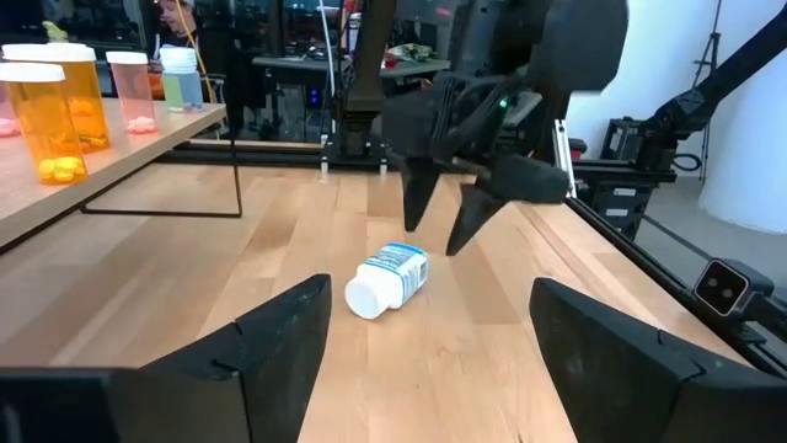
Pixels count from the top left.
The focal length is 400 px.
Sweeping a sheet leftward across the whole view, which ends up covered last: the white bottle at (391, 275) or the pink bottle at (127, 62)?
The pink bottle.
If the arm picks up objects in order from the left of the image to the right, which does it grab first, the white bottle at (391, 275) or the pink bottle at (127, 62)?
The pink bottle.
